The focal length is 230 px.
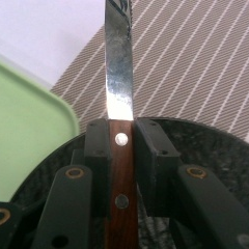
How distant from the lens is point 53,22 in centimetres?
21.3

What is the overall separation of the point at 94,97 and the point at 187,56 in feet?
0.29

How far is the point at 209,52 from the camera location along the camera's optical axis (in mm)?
204

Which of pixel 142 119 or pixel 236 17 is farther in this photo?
pixel 236 17

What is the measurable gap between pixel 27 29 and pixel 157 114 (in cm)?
14.9

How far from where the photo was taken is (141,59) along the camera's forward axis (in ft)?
0.66

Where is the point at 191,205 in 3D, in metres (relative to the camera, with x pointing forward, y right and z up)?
(0.063, 0.018, -0.022)

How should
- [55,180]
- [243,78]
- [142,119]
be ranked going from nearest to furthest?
[55,180]
[142,119]
[243,78]

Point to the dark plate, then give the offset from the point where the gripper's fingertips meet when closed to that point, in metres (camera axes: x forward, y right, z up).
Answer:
(244, 171), offset (0.037, 0.078, -0.023)

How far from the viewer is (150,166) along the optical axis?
0.257 ft

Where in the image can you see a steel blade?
[117,61]

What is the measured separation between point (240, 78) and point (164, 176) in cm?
15.4

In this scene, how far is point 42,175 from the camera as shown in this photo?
142 mm

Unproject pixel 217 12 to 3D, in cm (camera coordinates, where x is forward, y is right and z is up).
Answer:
(21.9, 8.6, 10.4)

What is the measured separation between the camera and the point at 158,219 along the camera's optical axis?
0.447 feet

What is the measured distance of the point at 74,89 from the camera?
0.620ft

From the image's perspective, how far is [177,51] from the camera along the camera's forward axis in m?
0.20

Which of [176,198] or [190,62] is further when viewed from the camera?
[190,62]

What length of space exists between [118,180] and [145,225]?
0.06m
